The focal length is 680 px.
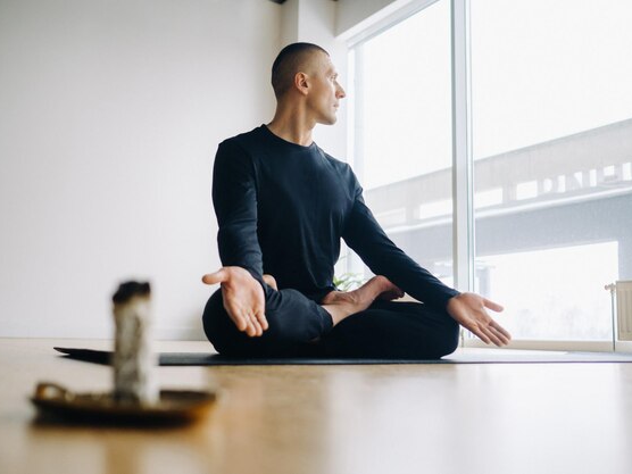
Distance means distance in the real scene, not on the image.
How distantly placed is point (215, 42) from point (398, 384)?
5.44 metres

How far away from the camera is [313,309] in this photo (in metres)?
1.91

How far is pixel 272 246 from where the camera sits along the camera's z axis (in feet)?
6.97

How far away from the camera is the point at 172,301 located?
18.5ft

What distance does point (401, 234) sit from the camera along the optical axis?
5.67 meters

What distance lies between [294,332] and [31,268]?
3.76 meters

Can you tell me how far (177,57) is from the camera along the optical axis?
19.4 ft

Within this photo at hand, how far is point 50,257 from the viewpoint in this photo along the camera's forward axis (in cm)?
510

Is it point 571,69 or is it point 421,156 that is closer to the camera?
point 571,69

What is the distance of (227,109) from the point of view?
6121 mm

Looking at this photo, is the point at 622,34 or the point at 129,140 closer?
the point at 622,34

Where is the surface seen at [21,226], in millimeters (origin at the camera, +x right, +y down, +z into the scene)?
(-2191, -76, 5013)

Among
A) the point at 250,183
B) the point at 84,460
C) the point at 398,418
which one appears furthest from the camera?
the point at 250,183

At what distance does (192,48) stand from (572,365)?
4.78 meters

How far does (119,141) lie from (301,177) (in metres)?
3.76

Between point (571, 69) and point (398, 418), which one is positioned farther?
point (571, 69)

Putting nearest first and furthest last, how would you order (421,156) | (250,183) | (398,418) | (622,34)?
(398,418), (250,183), (622,34), (421,156)

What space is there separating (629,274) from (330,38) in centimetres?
357

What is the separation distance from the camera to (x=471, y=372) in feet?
5.34

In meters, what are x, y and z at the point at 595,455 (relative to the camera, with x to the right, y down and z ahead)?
(0.23, 0.18, 0.56)

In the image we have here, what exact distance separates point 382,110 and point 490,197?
5.24 ft

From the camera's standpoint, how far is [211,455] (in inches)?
18.3

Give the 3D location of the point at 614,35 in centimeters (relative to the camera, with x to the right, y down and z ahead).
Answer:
(186, -125, 424)
